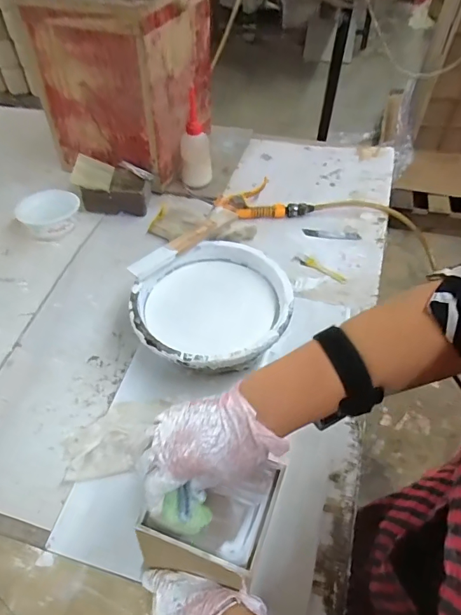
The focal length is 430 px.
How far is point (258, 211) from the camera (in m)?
0.82
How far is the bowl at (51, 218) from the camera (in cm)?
79.8
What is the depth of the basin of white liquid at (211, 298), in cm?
62.1
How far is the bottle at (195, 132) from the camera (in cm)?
83.1
